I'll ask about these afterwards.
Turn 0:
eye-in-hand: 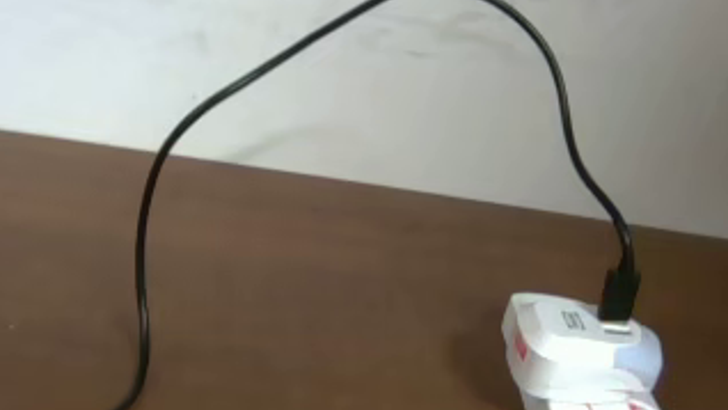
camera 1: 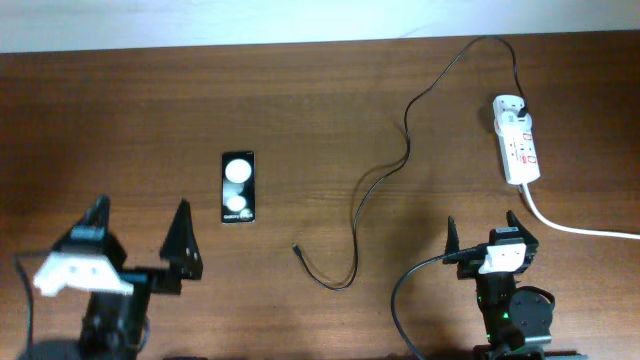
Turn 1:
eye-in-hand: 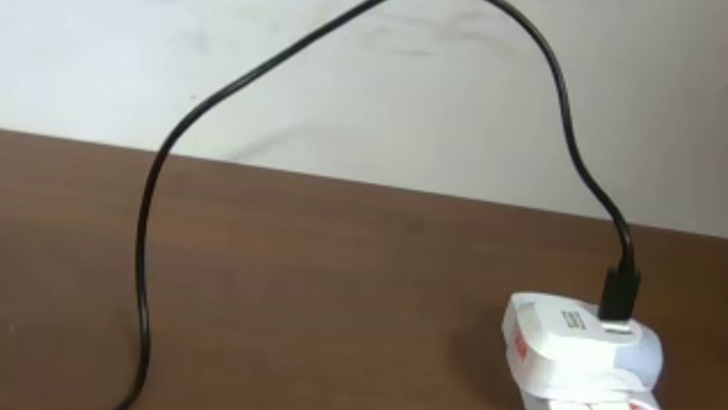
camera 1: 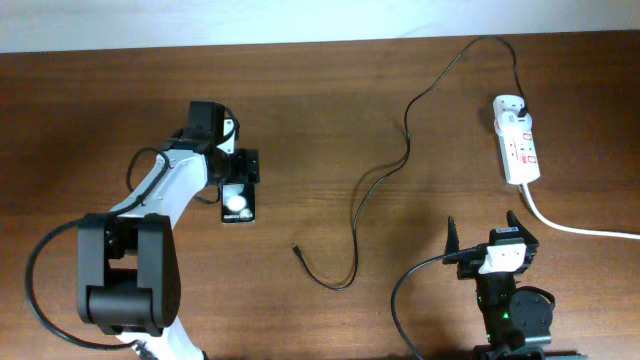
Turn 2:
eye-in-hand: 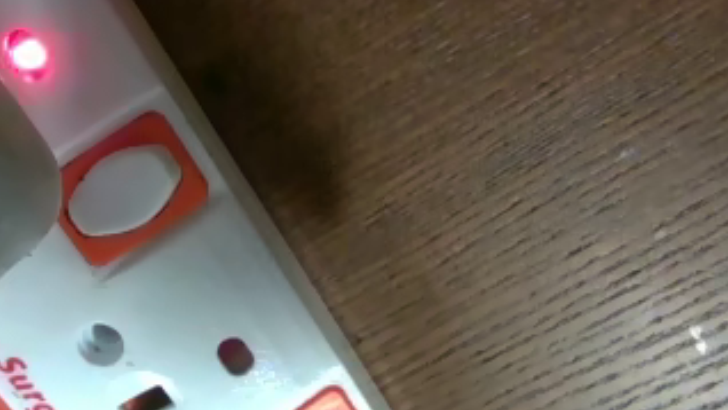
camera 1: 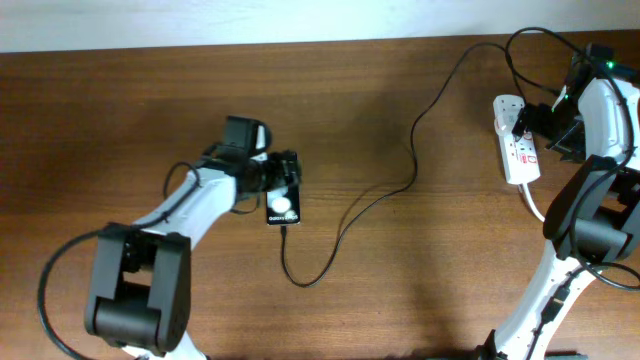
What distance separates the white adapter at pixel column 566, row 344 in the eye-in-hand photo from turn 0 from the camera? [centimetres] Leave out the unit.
36.1
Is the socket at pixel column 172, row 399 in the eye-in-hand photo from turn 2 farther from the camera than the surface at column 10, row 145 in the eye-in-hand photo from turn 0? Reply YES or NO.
NO.
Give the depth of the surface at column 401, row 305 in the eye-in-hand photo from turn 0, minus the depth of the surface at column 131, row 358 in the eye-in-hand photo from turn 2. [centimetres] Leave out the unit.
35.6
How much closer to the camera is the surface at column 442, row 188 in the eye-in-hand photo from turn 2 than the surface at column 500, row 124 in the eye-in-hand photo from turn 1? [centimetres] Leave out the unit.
47.8
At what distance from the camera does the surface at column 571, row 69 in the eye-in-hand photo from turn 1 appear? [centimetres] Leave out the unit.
60.0
